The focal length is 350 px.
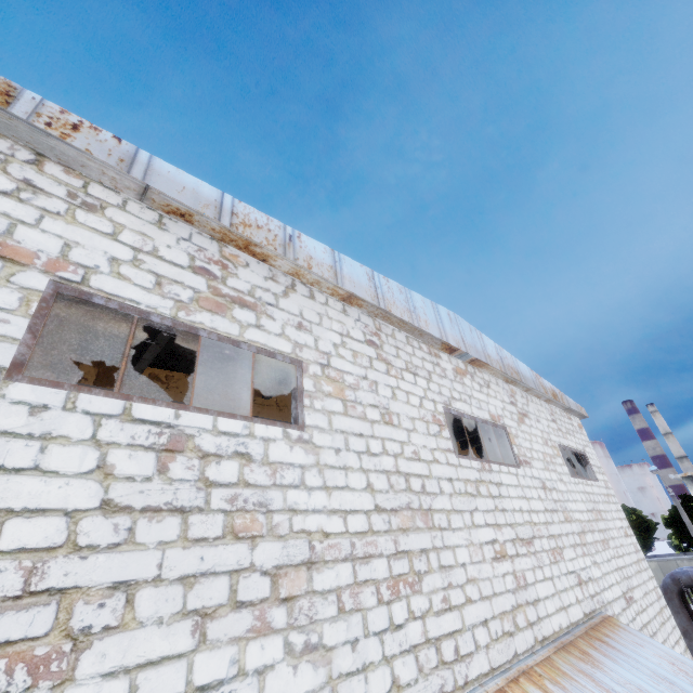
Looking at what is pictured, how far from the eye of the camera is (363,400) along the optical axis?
5.51m

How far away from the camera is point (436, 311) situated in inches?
333

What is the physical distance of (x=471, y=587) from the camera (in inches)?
206

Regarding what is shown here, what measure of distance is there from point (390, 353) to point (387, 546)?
3.32 meters

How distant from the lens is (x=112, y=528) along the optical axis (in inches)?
107

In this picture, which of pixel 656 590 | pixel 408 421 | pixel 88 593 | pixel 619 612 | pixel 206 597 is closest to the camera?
pixel 88 593

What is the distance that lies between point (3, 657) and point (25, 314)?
2.43 m

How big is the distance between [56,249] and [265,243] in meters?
2.48

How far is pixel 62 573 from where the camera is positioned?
243 cm

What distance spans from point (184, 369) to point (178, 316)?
16.4 ft

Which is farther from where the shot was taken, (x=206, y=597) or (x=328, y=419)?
(x=328, y=419)

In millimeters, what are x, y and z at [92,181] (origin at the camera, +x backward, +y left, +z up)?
(-4004, 2934, 1908)

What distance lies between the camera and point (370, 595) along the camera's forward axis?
401cm

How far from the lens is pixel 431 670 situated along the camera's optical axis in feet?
13.4

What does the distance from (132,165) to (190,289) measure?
63.0 inches

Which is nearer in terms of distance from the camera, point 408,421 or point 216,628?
point 216,628

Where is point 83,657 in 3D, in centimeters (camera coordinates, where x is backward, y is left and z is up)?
(-232, 176, -208)

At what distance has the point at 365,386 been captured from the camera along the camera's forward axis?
571cm

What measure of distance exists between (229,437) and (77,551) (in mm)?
1471

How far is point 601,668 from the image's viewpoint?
559cm

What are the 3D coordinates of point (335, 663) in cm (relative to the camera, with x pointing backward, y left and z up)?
(-340, 11, -310)

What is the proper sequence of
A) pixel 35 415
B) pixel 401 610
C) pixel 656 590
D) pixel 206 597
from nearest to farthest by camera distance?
pixel 35 415
pixel 206 597
pixel 401 610
pixel 656 590
